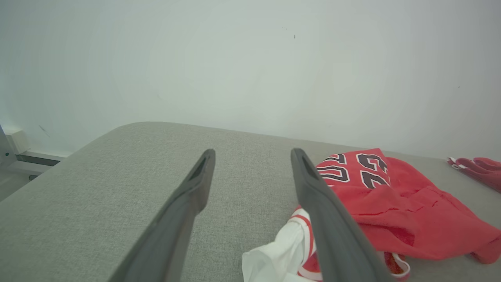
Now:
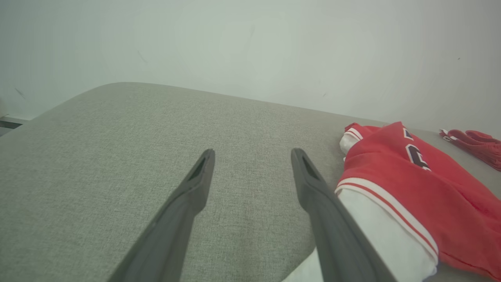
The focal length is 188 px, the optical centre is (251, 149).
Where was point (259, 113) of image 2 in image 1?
[270, 151]
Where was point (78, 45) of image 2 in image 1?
[100, 87]
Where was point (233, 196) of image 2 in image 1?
[251, 242]
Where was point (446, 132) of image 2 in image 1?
[454, 160]
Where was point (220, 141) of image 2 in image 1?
[235, 183]
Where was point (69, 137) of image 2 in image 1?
[97, 183]
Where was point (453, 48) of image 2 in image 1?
[451, 77]
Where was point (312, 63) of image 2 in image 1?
[316, 97]
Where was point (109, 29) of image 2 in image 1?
[129, 73]
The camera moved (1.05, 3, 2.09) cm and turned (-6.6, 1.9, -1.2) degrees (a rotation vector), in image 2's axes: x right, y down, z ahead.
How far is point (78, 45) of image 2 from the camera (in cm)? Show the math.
Match in image 1: (100, 87)
Lens distortion: too large to triangulate
Depth by eye ≈ 53.5 cm
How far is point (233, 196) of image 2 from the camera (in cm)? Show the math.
Match in image 1: (251, 242)
Lens distortion: small
Without the rotation = (251, 242) rotated by (6.6, -1.9, 1.2) degrees = (243, 216)
Disparity in y = 216 − 196 = 20 px
Pixels from centre = 216 − 149 = 67 px
Depth = (focal length × move down − pixels from centre × move ahead) ÷ disparity = (188 × 3 − 67 × 2.09) ÷ 20 = (564 − 140.03) ÷ 20 = 423.97 ÷ 20 = 21.2 cm
